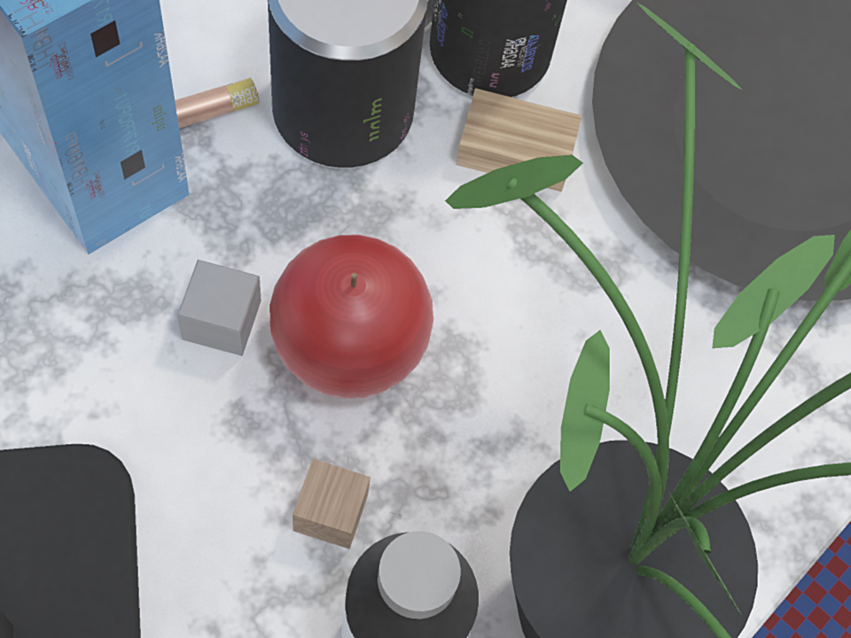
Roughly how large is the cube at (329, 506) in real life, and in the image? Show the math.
Actual span ≈ 3.6 cm
Edges: (318, 539), (342, 468)
Span in pixels = √((342 - 318)² + (539 - 468)²) = 75 px
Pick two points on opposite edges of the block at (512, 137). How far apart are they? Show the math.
Actual span ≈ 5.6 cm
Edges: (465, 126), (572, 153)
Span in pixels = √((572 - 465)² + (153 - 126)²) = 110 px
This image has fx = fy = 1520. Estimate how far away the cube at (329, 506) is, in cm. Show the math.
Distance = focal length · actual span / span in pixels = 1520 · 3.6 / 75 = 73.0 cm
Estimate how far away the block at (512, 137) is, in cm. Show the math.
Distance = focal length · actual span / span in pixels = 1520 · 5.6 / 110 = 77.4 cm
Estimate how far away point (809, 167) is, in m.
0.796
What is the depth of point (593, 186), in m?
0.787
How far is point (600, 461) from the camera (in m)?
0.631
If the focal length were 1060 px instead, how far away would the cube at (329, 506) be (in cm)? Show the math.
Distance = focal length · actual span / span in pixels = 1060 · 3.6 / 75 = 50.9 cm
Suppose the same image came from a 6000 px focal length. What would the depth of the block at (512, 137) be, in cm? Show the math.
Distance = focal length · actual span / span in pixels = 6000 · 5.6 / 110 = 305.5 cm
